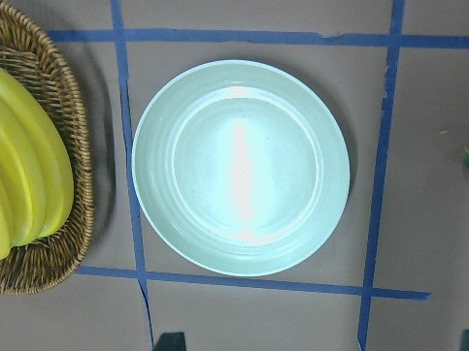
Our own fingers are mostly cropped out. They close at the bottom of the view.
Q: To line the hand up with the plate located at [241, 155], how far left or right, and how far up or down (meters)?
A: 0.062 metres left, 0.053 metres up
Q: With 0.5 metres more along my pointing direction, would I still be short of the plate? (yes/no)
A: No
